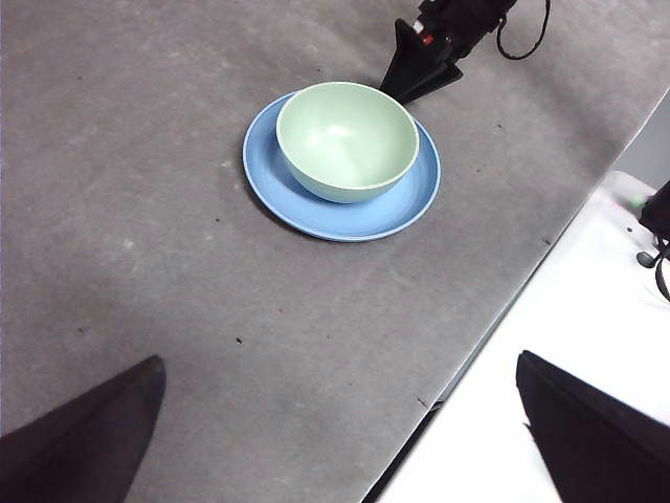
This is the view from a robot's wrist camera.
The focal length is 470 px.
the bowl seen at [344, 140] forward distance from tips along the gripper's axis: 42 centimeters.
